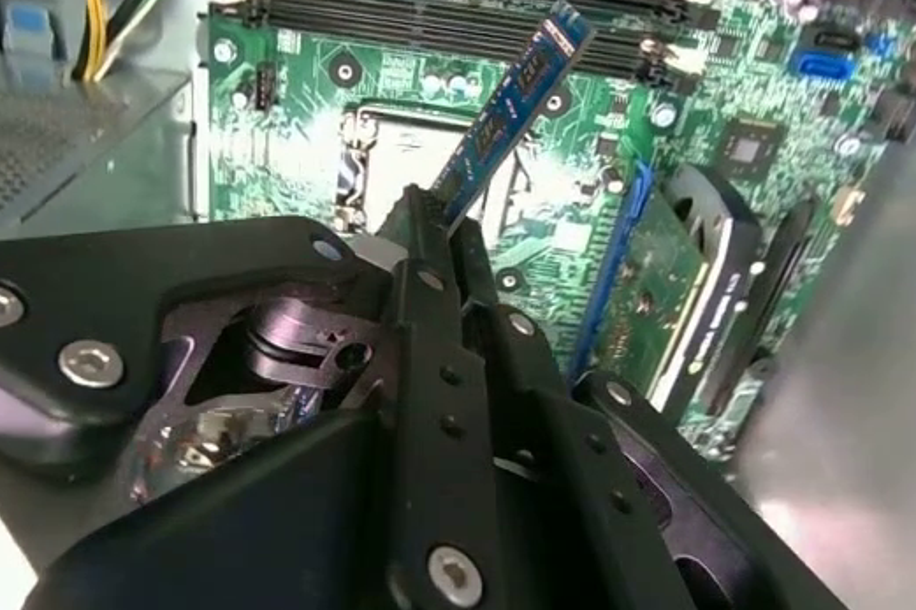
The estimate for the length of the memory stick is 5.0 cm.
